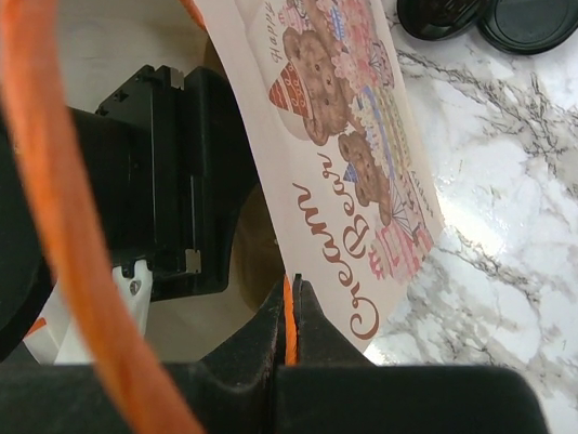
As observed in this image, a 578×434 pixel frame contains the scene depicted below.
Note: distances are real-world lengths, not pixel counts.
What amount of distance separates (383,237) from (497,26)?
29.1cm

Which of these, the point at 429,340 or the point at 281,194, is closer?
the point at 281,194

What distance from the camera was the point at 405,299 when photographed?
0.41 meters

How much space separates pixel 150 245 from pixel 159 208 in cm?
1.4

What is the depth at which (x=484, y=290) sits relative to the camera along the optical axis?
1.289 feet

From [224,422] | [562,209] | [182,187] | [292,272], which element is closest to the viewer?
[224,422]

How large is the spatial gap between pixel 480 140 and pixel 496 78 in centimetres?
6.0

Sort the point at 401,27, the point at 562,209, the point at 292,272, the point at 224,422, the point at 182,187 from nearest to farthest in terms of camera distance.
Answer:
1. the point at 224,422
2. the point at 292,272
3. the point at 182,187
4. the point at 562,209
5. the point at 401,27

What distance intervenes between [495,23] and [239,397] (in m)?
0.43

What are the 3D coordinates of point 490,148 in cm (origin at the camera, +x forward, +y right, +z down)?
(39.3, 19.1, -6.5)

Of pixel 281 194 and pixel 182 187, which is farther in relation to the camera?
pixel 182 187

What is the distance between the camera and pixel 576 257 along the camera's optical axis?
1.235 ft

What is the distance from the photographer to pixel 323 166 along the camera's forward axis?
0.17 metres

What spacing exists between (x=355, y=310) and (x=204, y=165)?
3.39 inches

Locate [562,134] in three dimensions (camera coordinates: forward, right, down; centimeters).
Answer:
(38.0, 25.4, -7.7)

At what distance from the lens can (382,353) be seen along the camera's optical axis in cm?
41.2

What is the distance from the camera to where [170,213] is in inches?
6.64

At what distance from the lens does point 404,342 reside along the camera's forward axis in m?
0.41

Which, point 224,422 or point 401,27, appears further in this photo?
point 401,27

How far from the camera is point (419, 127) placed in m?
0.41

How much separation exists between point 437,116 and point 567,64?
0.12 m

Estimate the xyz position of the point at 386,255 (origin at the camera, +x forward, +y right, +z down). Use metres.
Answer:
(0.200, 0.047, 0.019)

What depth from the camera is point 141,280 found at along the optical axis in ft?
0.55
